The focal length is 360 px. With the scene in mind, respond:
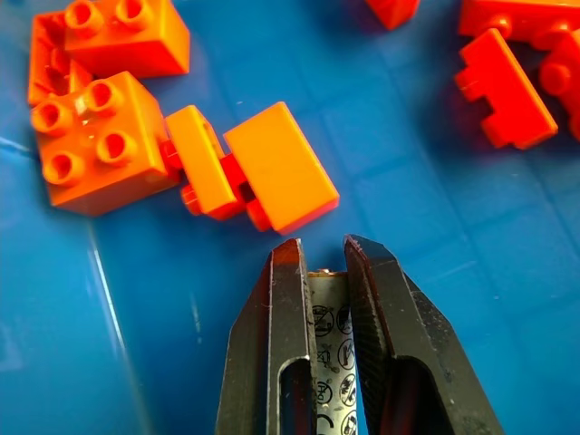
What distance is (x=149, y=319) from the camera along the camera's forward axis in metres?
0.111

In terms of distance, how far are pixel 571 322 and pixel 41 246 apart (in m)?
0.155

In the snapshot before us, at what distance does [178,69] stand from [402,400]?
116 millimetres

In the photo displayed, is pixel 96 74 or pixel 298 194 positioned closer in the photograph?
pixel 298 194

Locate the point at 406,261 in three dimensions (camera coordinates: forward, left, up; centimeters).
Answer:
(11.0, -3.7, -1.4)

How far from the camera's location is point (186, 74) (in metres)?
0.124

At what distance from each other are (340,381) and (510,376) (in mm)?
54

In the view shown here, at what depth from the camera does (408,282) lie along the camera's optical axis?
7.4cm

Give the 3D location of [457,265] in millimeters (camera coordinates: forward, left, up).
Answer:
(108, -52, -15)

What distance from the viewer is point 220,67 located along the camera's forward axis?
123mm

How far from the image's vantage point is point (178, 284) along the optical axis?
0.366 ft

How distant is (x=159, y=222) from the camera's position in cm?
11.5

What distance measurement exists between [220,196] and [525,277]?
0.305 ft

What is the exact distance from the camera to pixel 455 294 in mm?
107

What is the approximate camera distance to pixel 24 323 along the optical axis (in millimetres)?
90

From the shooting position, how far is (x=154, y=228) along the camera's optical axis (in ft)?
0.376

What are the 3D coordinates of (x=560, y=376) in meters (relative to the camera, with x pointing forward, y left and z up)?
(0.102, -0.079, -0.046)

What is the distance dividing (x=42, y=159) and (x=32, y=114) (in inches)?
0.67

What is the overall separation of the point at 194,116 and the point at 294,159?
0.106 feet
